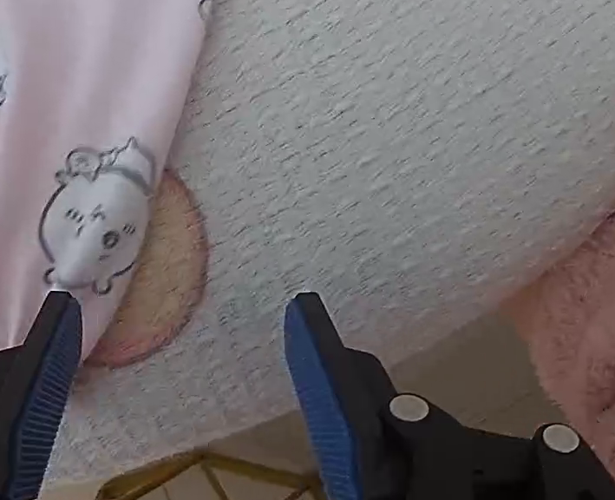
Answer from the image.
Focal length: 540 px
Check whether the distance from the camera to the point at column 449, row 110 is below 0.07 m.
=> no
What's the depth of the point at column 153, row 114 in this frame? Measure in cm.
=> about 14.7 cm
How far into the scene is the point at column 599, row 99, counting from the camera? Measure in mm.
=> about 151 mm
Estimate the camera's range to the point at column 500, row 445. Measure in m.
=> about 0.082 m
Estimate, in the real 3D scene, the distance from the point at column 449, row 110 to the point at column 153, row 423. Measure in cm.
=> about 12.7 cm
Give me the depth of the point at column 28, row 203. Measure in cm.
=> about 14.5 cm
